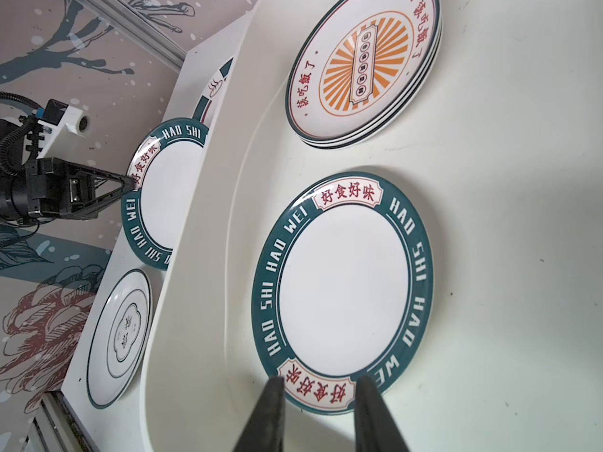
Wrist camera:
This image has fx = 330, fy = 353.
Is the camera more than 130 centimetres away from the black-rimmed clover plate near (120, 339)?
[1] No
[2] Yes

[1]

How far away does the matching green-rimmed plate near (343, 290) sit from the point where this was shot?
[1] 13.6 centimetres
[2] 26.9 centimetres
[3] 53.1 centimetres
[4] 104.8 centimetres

[2]

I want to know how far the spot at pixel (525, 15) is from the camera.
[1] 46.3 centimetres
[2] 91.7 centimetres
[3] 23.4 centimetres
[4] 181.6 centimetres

[3]

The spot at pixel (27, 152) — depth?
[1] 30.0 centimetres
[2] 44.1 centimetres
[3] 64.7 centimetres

[2]

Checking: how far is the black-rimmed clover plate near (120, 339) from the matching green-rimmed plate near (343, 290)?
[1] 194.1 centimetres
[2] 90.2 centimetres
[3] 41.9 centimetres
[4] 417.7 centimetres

[3]

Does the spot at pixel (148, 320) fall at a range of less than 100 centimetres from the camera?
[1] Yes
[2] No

[1]

